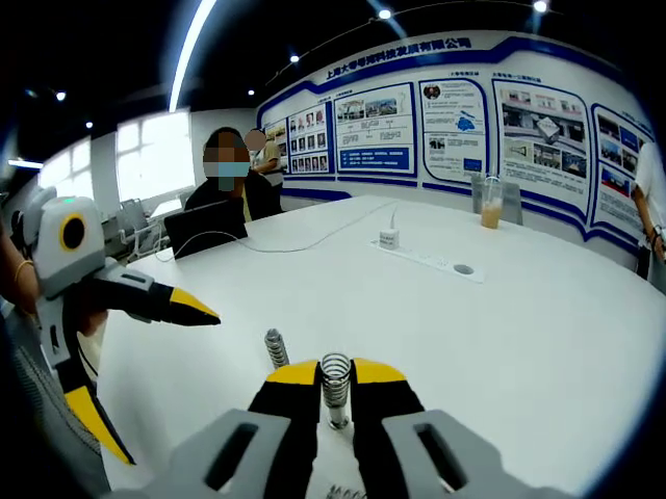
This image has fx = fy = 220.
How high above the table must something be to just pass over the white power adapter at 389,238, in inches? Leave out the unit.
1.6
